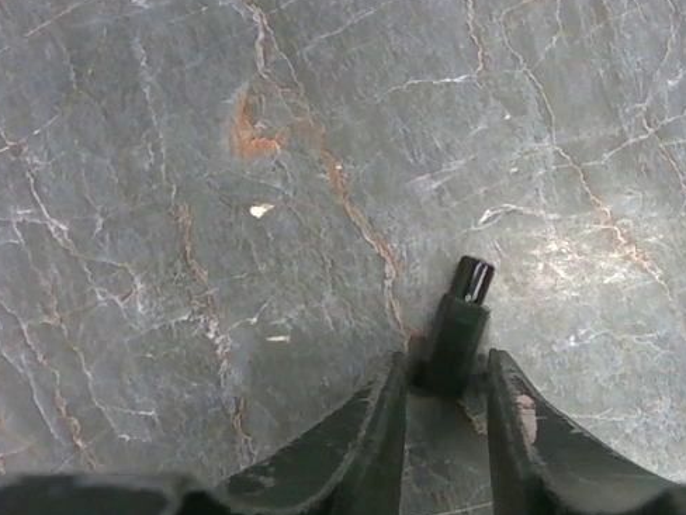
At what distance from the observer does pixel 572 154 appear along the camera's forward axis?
0.496ft

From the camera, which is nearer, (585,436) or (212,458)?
(585,436)

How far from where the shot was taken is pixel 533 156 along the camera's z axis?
0.15m

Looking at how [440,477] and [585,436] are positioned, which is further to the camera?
[440,477]

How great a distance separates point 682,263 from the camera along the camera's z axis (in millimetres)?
143

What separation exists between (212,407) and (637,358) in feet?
0.35

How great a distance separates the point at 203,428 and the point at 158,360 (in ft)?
0.07

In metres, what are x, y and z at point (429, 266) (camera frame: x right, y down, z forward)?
(0.022, 0.002, 0.154)

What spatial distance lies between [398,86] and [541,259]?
59mm

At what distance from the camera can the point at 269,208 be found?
6.40 inches

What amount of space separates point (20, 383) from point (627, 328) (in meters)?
0.15

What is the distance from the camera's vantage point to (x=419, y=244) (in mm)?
155

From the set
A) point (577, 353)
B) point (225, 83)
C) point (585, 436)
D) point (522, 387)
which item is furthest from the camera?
point (225, 83)

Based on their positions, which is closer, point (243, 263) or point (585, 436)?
point (585, 436)

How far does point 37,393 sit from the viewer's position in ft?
0.55

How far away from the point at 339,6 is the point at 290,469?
128 millimetres

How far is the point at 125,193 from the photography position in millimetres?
169

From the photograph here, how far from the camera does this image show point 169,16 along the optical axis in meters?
0.17

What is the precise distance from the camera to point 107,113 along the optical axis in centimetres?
17.3

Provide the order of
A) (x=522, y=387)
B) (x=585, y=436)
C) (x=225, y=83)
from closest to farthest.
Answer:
(x=585, y=436), (x=522, y=387), (x=225, y=83)

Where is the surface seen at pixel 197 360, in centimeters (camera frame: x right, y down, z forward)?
(-3.6, 2.6, 16.1)

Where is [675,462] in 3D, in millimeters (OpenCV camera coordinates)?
(82, 51, 137)

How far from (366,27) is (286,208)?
0.172ft
